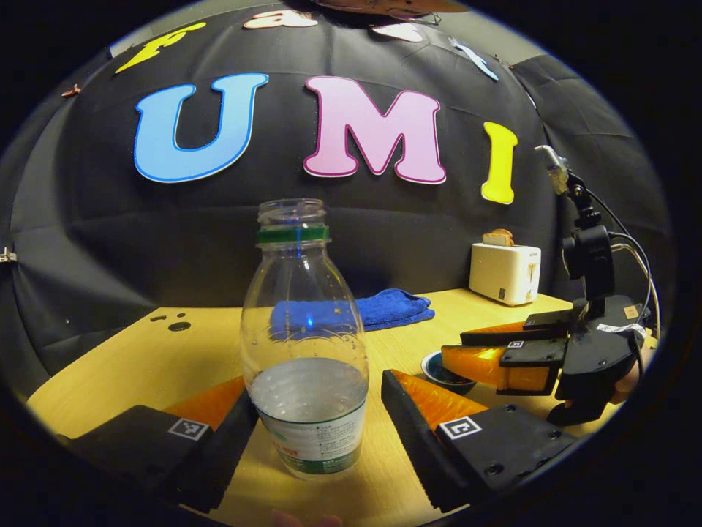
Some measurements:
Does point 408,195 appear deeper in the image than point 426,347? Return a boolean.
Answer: True
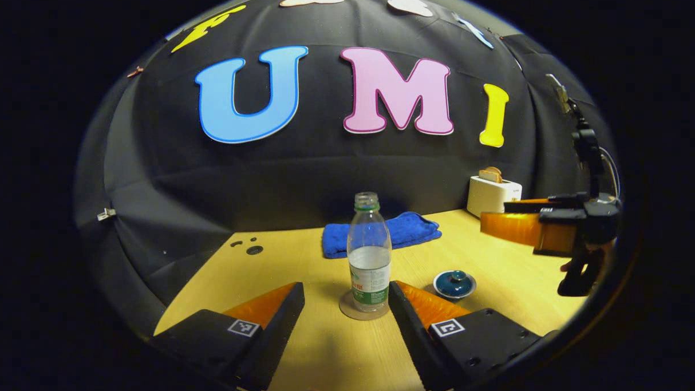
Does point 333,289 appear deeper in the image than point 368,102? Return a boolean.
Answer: False
